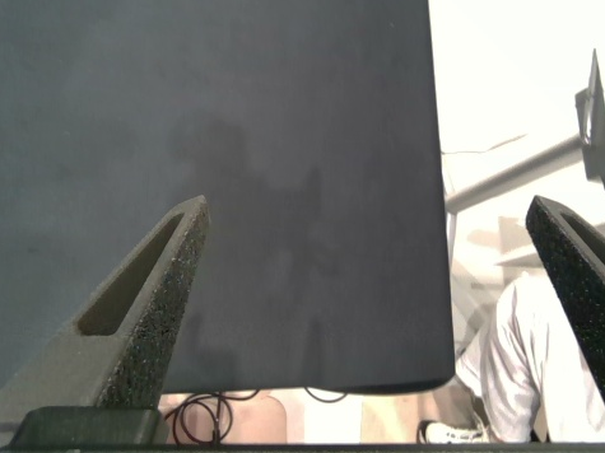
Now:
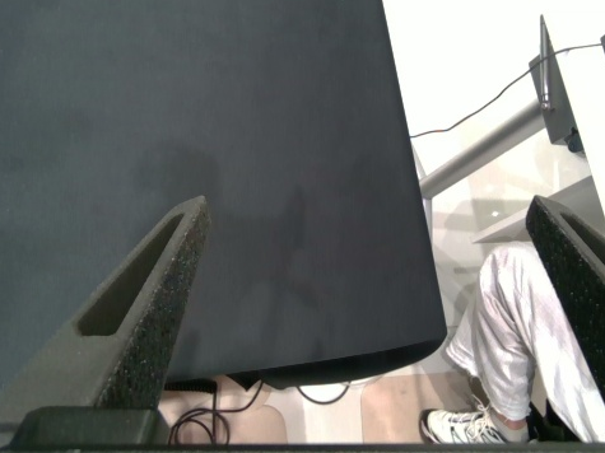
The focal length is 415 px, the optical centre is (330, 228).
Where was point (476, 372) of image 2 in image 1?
[481, 393]
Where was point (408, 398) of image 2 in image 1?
[409, 407]
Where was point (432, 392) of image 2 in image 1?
[433, 404]
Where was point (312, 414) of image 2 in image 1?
[313, 410]
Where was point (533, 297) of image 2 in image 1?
[548, 337]
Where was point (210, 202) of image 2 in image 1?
[240, 224]
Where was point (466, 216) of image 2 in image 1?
[491, 236]
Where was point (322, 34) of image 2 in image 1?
[367, 61]
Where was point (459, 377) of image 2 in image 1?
[462, 393]
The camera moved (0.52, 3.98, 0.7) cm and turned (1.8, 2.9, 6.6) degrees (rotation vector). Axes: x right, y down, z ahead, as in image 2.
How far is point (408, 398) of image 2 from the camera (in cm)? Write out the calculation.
Match in image 1: (409, 407)
Lens distortion: small
Corrected for the turn = (409, 407) rotated by (-1.8, -2.9, -6.6) degrees = (409, 412)
Disparity in y = 412 - 398 = 14 px
Pixels from centre = 412 - 228 = 184 px
Depth = (focal length * move down - pixels from centre * move ahead) / disparity = (415 * 3.98 - 184 * 0.7) / 14 = (1651.7 - 128.8) / 14 = 1522.9 / 14 = 108.8 cm
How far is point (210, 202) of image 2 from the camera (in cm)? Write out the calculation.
Match in image 1: (240, 224)
Lens distortion: small
Corrected for the turn = (240, 224) rotated by (-1.8, -2.9, -6.6) degrees = (219, 249)
Disparity in y = 249 - 202 = 47 px
Pixels from centre = 249 - 228 = 21 px
Depth = (focal length * move down - pixels from centre * move ahead) / disparity = (415 * 3.98 - 21 * 0.7) / 47 = (1651.7 - 14.7) / 47 = 1637 / 47 = 34.8 cm
